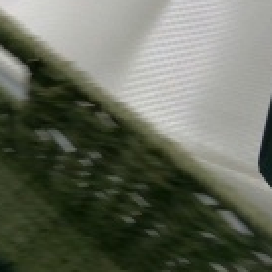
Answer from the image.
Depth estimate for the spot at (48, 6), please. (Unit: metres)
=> Around 0.339 metres
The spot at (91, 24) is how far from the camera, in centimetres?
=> Around 34.1 centimetres
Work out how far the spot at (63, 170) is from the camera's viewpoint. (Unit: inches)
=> Around 8.4 inches
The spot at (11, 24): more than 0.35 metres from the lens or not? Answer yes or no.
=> No
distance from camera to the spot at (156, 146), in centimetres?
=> Around 15.5 centimetres
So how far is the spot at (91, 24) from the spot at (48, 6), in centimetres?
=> Around 3.9 centimetres
